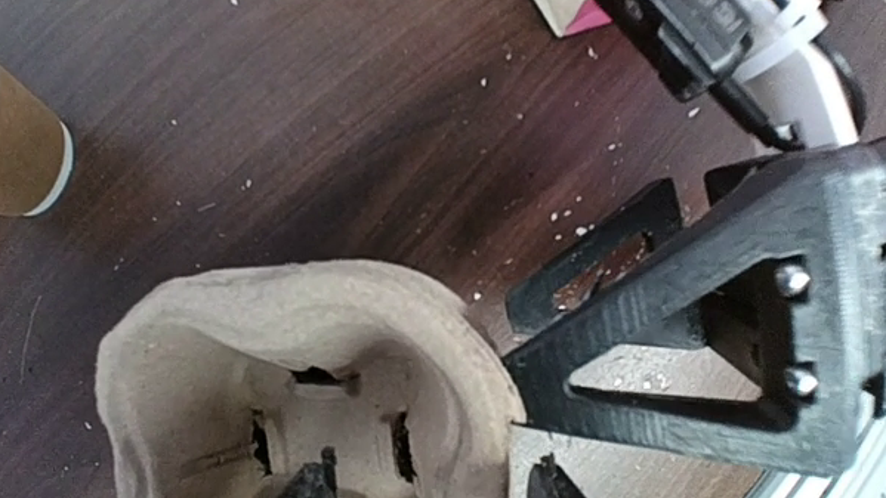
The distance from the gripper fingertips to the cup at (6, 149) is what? 0.228 meters
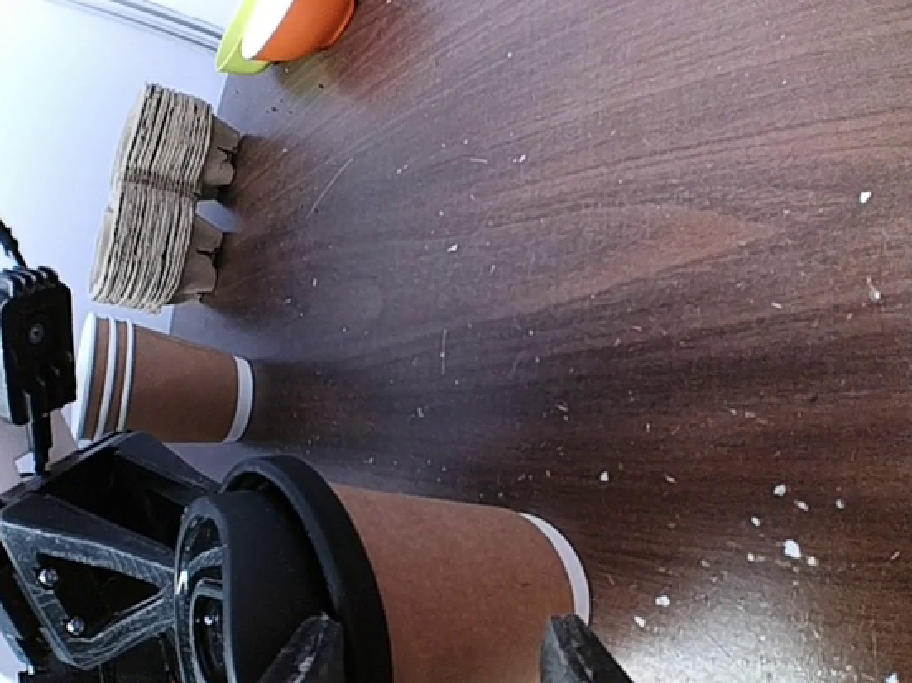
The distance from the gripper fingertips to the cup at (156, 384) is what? 0.290 meters
